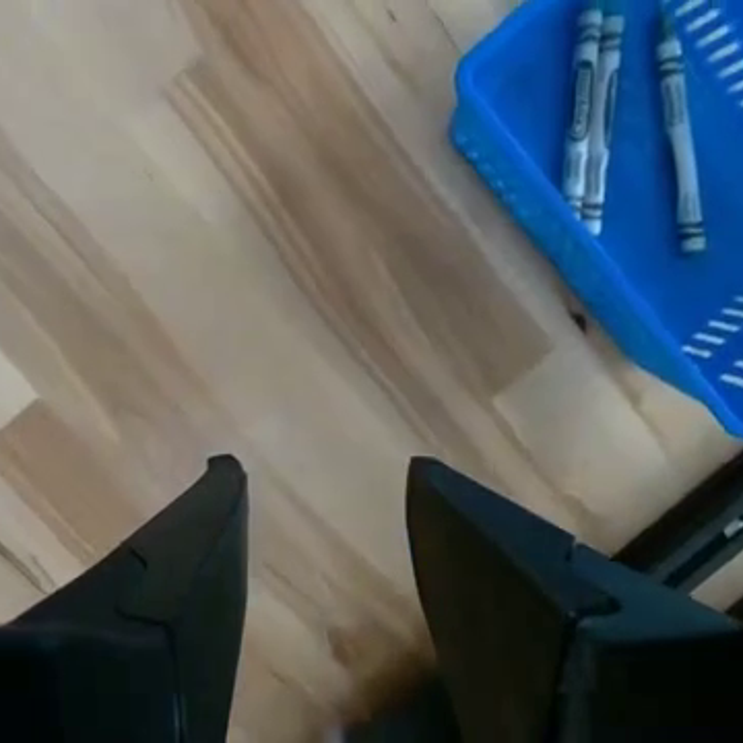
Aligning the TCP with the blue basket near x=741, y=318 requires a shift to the right.
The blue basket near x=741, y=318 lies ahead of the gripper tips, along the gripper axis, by 14.7 cm.
